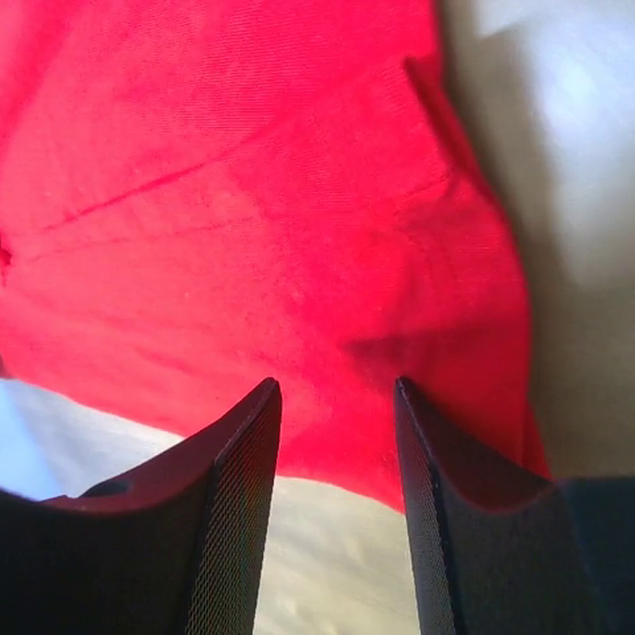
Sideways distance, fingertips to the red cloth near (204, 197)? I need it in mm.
Just about 44 mm left.
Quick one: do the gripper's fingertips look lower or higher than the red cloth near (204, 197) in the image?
In the image, the gripper's fingertips appear lower than the red cloth near (204, 197).
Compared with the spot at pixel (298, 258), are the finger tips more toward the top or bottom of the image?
The finger tips are nearer the bottom of the image than the spot at pixel (298, 258).
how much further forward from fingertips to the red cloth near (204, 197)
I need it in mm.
Around 61 mm to go.
